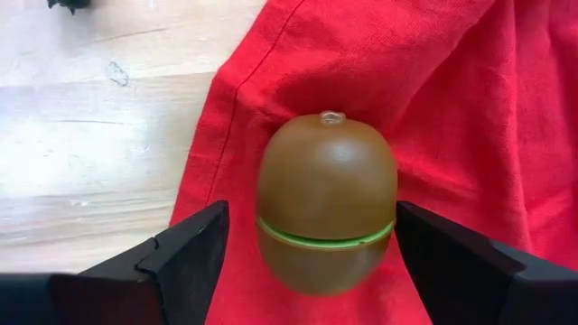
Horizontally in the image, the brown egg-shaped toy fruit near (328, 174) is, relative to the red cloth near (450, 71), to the left.
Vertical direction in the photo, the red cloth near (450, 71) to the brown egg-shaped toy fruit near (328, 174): down.
